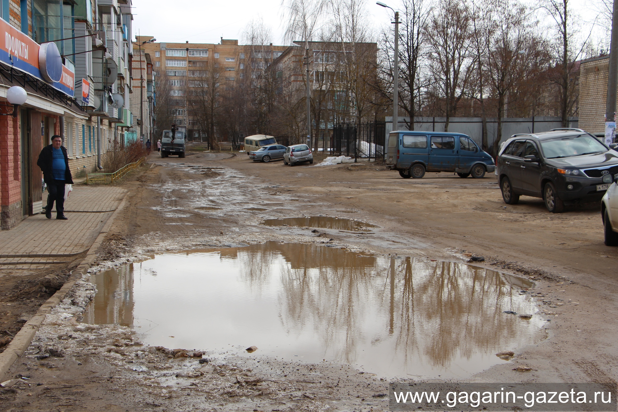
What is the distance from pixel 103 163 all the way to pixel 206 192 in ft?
29.7

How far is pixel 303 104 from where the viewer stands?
49.2m

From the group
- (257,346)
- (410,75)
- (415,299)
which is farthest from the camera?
(410,75)

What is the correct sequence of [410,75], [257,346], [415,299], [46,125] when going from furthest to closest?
[410,75] → [46,125] → [415,299] → [257,346]

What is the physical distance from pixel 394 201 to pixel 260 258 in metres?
7.79

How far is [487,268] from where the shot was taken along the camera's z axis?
271 inches

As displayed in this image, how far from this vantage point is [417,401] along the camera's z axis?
10.7 ft

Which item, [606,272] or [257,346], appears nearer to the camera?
[257,346]

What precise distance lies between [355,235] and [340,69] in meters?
34.8

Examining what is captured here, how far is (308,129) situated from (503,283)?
35.9 meters

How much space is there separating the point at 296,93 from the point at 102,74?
2866 centimetres

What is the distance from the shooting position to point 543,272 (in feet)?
21.2

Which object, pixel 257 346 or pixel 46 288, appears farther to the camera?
pixel 46 288

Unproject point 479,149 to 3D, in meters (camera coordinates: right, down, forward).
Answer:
(7.96, -2.64, 23.84)

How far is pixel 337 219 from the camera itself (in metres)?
11.5

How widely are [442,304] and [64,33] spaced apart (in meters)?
17.9

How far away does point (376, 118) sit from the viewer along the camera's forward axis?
4344cm

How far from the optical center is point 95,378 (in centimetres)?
352

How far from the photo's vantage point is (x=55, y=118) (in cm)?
1906

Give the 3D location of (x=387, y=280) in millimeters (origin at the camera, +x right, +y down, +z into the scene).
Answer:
(982, 923, 6367)

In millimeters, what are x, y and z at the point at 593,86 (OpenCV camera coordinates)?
(15722, -6609, 28266)

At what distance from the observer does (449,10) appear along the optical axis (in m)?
33.5

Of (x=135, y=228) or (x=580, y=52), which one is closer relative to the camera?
(x=135, y=228)
